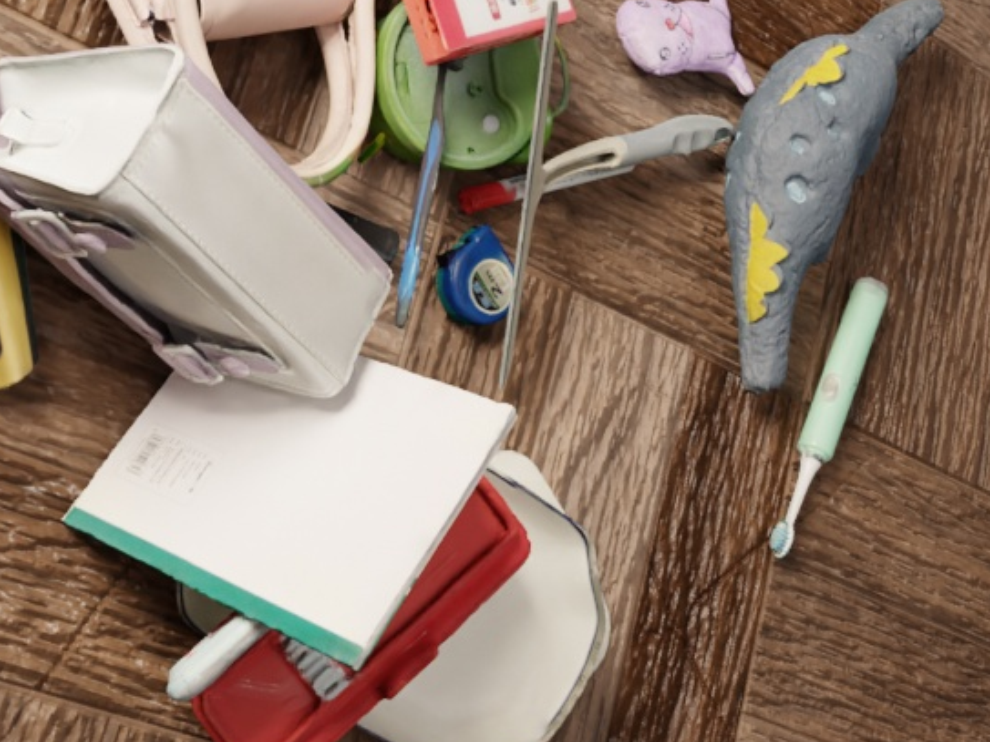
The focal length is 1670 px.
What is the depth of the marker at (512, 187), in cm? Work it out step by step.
Edges: (460, 211), (630, 166)
Real span parallel to the image plane ≈ 11.5 cm
Span in pixels = √((630 − 460)² + (211 − 166)²) = 176 px
Distance = focal length × real span ÷ span in pixels = 1670 × 11.5 ÷ 176 = 109.1 cm
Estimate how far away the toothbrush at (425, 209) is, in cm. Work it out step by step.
Edges: (449, 61), (399, 327)
Real span parallel to the image plane ≈ 15.9 cm
Span in pixels = √((449 − 399)² + (327 − 61)²) = 271 px
Distance = focal length × real span ÷ span in pixels = 1670 × 15.9 ÷ 271 = 98.0 cm
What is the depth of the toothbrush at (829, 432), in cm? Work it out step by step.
Edges: (875, 278), (776, 557)
Real span parallel to the image plane ≈ 21.3 cm
Span in pixels = √((875 − 776)² + (557 − 278)²) = 296 px
Distance = focal length × real span ÷ span in pixels = 1670 × 21.3 ÷ 296 = 120.2 cm
